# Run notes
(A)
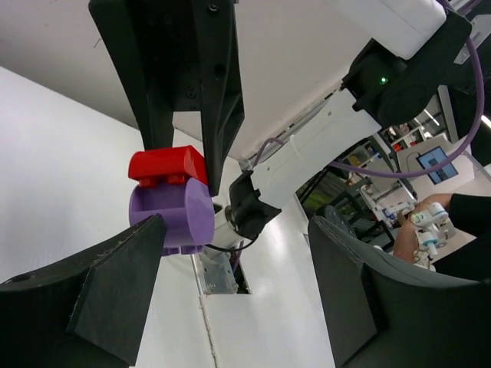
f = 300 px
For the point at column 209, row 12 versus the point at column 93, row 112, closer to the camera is the point at column 209, row 12.
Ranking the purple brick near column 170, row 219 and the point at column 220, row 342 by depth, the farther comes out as the point at column 220, row 342.
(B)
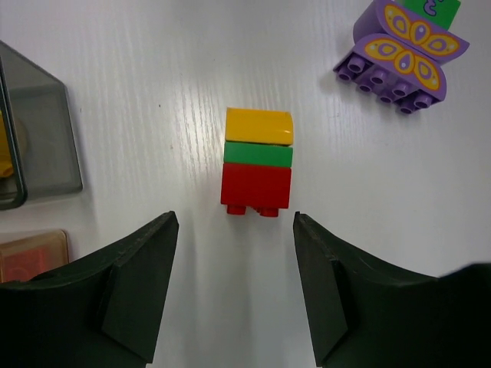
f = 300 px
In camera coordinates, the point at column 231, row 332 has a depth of 0.198 m.
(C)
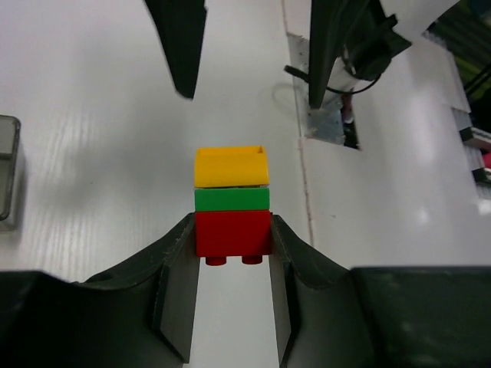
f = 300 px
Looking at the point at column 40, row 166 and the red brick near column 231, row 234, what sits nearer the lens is the red brick near column 231, row 234.
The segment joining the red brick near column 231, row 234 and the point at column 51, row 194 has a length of 0.232 m.
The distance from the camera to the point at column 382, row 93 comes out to 0.612 m.
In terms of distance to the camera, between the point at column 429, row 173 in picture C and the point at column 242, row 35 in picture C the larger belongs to the point at column 429, row 173 in picture C.
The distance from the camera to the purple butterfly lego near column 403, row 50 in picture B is 0.174 m.
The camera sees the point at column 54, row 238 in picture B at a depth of 0.182 m.
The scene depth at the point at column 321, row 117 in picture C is 0.491 m.
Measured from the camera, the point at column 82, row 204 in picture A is 0.409 m away.
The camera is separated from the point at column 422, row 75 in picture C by 0.735 m.
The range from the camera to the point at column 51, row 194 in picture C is 0.277 m.
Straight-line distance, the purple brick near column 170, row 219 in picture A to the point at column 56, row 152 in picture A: 0.364 m.
